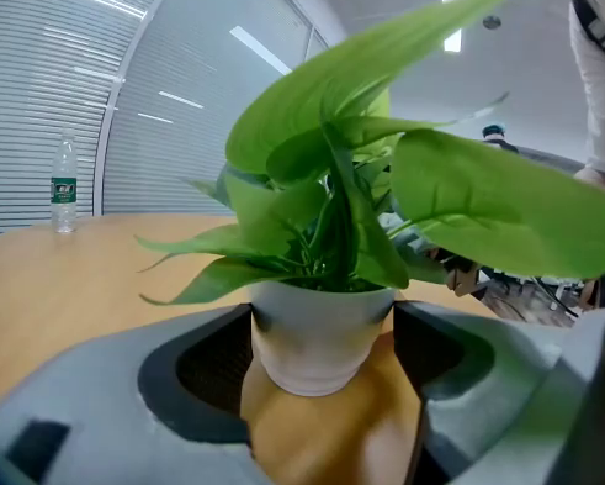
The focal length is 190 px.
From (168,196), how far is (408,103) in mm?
3618

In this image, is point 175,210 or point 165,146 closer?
point 165,146

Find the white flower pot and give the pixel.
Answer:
(318, 335)

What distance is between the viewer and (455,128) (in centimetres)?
198.7

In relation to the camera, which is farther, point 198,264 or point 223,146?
point 223,146

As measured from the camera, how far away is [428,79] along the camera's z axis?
1.996 meters

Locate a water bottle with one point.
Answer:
(63,188)

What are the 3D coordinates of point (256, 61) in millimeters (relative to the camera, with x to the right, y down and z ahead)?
(-325, -1102, 833)

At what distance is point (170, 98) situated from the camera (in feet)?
1.990

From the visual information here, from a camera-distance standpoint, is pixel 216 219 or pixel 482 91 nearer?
pixel 216 219

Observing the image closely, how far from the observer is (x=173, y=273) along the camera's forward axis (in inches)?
10.69

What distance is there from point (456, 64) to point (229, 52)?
3506 mm

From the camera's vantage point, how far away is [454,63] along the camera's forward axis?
156.2cm

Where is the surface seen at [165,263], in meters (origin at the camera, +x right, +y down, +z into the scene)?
(-0.236, 0.042, 0.294)

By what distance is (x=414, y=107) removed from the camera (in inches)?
90.68

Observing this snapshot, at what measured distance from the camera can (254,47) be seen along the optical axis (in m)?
0.777

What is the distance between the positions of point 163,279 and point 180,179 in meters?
0.738

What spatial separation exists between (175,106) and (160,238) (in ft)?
2.274

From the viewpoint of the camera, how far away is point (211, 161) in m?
0.885
